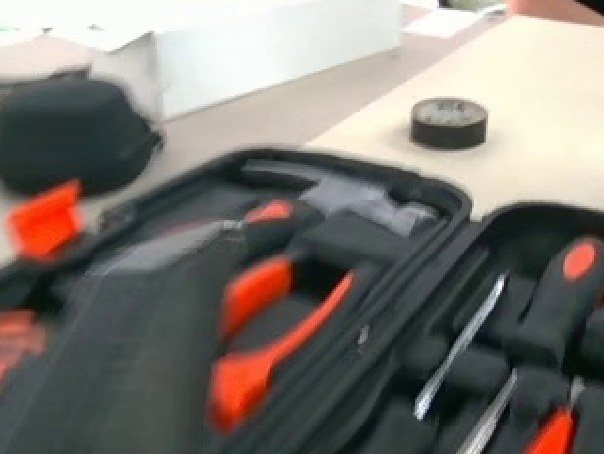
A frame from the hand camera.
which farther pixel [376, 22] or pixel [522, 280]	pixel [376, 22]
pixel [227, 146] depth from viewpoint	52 cm
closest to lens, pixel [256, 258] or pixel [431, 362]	pixel [431, 362]
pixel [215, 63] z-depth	58 cm
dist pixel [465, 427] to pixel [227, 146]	32 cm
